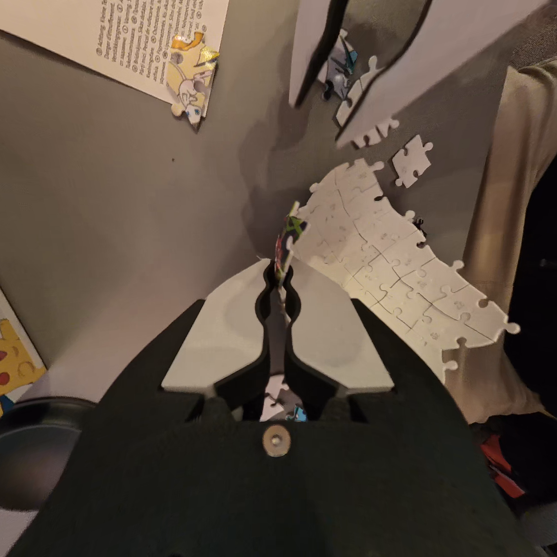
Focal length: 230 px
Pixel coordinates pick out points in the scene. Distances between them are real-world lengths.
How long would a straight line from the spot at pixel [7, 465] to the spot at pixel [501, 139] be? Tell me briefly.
About 47 centimeters apart.
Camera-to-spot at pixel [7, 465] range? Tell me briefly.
15 centimeters.
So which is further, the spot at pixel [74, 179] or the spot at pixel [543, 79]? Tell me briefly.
The spot at pixel [543, 79], I'd say.
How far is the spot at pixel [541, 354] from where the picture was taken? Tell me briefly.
Roughly 25 centimeters from the viewpoint.
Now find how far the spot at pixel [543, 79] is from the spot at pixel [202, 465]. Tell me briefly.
43 centimeters
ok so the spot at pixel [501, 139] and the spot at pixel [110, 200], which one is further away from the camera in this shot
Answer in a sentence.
The spot at pixel [501, 139] is the more distant one.
